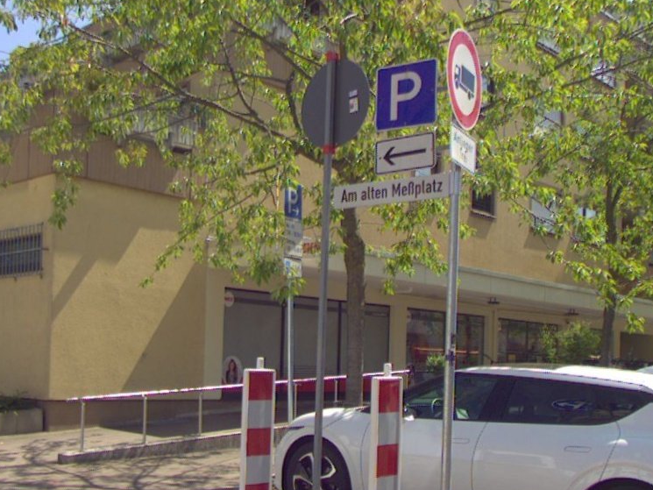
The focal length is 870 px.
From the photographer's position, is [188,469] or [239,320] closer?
[188,469]

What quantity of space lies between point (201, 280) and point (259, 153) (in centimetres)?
852

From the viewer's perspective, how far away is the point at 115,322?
15206 mm

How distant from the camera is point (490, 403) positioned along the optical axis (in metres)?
7.32

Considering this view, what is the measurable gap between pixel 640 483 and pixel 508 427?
109 centimetres

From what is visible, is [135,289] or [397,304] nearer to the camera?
[135,289]

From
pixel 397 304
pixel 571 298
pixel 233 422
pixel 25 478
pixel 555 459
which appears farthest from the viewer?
pixel 571 298

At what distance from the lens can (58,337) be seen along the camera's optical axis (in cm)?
1426

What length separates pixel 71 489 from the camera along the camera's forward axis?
8.97 meters

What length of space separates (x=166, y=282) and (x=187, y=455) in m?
4.60

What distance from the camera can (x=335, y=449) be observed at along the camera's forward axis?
8093 mm

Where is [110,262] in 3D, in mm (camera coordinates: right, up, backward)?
(-3844, -278, -15231)

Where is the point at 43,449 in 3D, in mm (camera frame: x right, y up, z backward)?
(-4132, -2865, -12148)

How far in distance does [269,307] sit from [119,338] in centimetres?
421

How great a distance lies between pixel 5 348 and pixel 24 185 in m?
2.86

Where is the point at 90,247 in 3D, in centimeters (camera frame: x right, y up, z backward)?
(-413, -3, -1493)

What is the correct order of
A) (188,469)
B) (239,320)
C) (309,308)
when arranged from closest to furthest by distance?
(188,469), (239,320), (309,308)

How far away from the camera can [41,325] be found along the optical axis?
47.1ft

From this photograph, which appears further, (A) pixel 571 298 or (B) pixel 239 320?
(A) pixel 571 298

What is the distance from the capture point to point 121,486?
9327 mm

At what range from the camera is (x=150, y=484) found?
9.64 m

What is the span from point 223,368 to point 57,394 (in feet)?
13.4

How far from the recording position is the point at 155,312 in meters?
15.9
